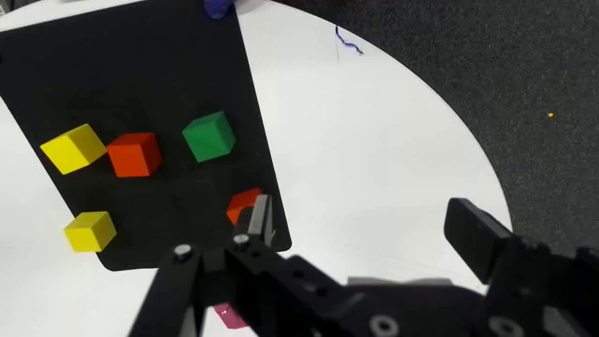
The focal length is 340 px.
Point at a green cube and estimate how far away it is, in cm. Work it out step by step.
Location: (209, 137)
Opposite edges: (189, 146), (231, 128)
Size in pixels = √((231 − 189)² + (146 − 128)²) = 46 px
Real size ≈ 6.3 cm
Distance from the camera = focal length × real size ÷ size in pixels = 340 × 6.3 ÷ 46 = 46.6 cm
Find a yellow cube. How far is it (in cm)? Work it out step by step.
Location: (73, 148)
Opposite edges: (65, 132), (83, 167)
Size in pixels = √((83 − 65)² + (167 − 132)²) = 39 px
Real size ≈ 5.1 cm
Distance from the camera = focal length × real size ÷ size in pixels = 340 × 5.1 ÷ 39 = 44.5 cm
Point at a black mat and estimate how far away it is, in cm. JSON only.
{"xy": [155, 93], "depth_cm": 47.7}
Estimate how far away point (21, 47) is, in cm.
45.2
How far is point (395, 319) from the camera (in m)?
0.075
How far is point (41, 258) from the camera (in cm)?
62.9
